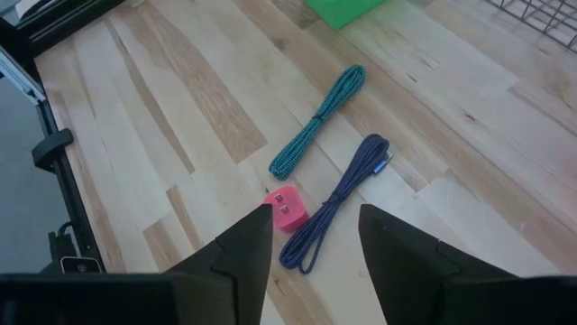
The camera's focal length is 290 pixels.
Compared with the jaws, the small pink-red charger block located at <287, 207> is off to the left.
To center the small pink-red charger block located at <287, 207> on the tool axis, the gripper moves 0.5 inches left and 3.0 inches down.
